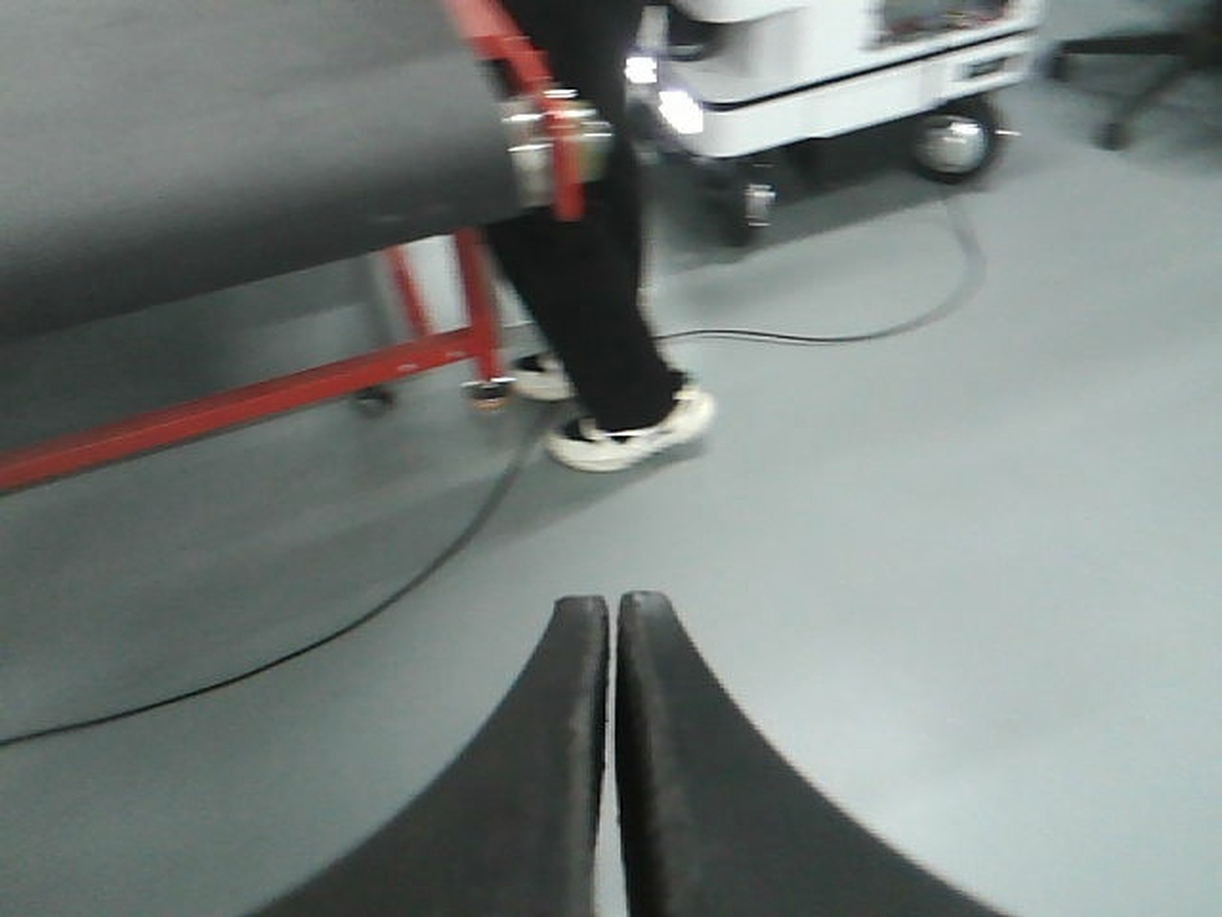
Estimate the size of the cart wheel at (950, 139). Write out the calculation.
Real size ≈ 16.6 cm
Endpoints: (915, 139), (997, 139)
Apparent size = 997 − 915 = 82 px
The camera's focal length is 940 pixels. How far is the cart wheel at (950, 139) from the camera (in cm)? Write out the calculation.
Depth = focal length × real size ÷ apparent size = 940 × 16.6 ÷ 82 = 190.3 cm
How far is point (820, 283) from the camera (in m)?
1.890
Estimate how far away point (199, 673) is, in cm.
132.5
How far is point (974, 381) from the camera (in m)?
1.646
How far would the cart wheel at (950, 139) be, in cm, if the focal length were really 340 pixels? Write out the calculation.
Depth = focal length × real size ÷ apparent size = 340 × 16.6 ÷ 82 = 68.8 cm
